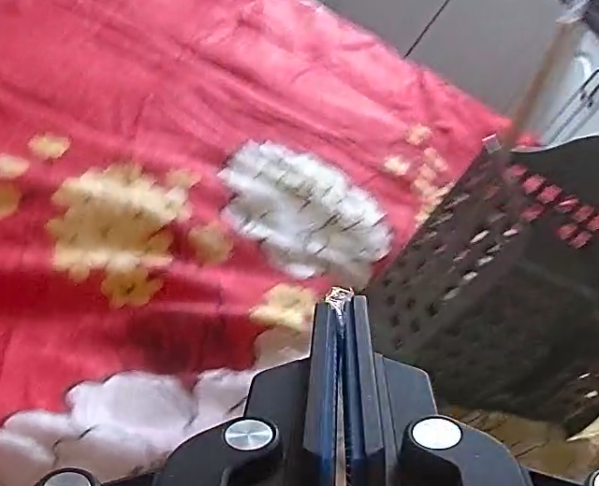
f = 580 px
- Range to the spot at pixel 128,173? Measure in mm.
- ~286 millimetres
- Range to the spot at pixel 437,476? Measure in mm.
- ~75 millimetres
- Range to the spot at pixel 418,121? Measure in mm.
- ~517 millimetres
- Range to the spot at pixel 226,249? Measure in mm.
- ~295 millimetres
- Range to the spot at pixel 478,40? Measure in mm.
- ~1836 millimetres
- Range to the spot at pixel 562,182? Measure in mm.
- ~288 millimetres
